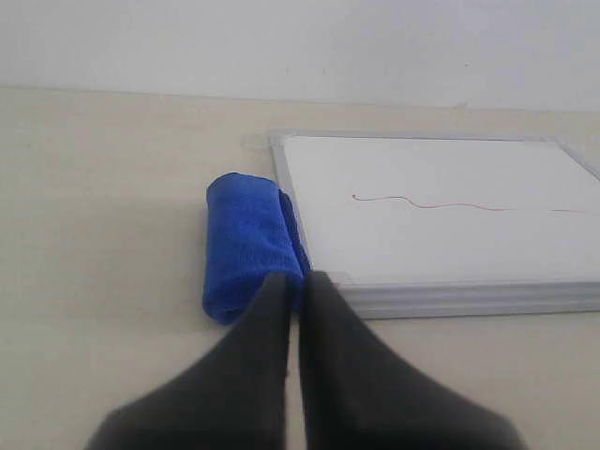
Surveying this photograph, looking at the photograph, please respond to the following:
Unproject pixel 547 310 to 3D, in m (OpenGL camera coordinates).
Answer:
(0.201, -0.086, -0.376)

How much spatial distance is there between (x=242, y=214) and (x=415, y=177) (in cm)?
23.5

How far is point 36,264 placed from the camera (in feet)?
1.187

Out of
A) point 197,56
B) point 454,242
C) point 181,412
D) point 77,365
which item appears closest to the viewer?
point 181,412

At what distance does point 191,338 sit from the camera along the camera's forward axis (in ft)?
1.045

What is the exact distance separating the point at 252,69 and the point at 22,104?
292 millimetres

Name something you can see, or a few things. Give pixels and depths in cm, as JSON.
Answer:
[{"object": "blue cloth", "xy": [245, 246], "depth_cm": 34.5}, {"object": "whiteboard", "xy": [441, 238], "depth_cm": 43.7}]

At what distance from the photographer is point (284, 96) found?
665 millimetres

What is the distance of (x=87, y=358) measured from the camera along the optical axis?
0.982 ft

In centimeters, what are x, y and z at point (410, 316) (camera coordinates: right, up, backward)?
(8.6, -8.6, -35.5)

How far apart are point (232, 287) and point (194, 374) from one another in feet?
0.828

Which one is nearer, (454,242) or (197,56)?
(454,242)

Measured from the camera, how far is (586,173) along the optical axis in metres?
0.573

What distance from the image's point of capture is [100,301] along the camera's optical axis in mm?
339

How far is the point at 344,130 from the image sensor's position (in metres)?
0.612

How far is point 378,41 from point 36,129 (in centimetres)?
44.0

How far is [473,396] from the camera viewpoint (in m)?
0.305

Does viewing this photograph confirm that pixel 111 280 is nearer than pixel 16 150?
Yes
